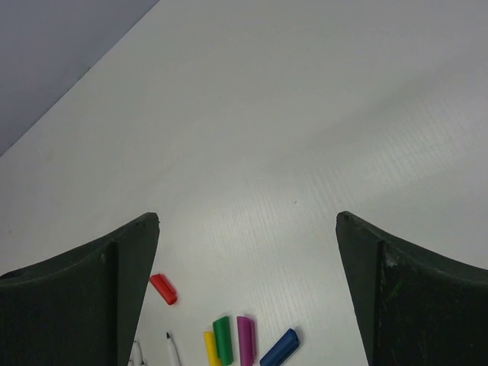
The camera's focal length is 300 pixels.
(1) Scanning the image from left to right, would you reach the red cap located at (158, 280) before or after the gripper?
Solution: Before.
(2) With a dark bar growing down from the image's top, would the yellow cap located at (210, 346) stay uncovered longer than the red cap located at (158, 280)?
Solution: Yes.
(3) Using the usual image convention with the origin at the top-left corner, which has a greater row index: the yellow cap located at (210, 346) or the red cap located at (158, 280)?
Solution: The yellow cap.
